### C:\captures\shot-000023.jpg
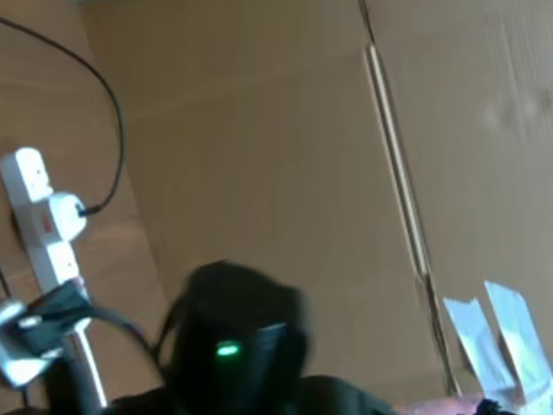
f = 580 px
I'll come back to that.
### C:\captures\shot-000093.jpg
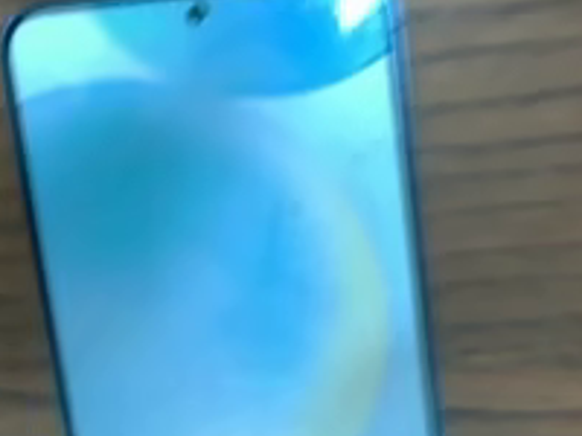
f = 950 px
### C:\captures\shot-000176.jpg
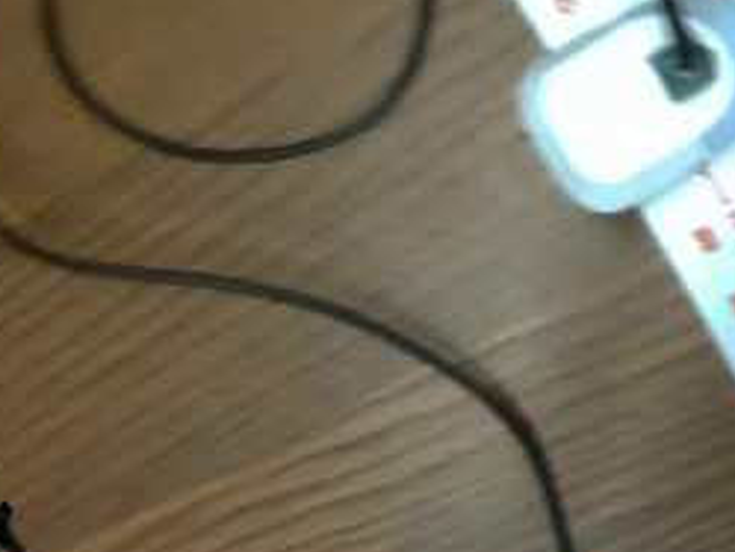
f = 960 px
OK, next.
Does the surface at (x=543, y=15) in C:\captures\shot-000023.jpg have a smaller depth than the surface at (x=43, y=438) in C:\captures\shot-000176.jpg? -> no
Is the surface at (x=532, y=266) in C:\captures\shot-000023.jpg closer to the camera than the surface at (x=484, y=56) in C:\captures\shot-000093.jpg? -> no
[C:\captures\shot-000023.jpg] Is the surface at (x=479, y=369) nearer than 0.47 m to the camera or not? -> no
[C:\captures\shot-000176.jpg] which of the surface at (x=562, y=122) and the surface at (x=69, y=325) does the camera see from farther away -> surface at (x=69, y=325)
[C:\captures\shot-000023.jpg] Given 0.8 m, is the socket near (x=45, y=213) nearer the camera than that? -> yes
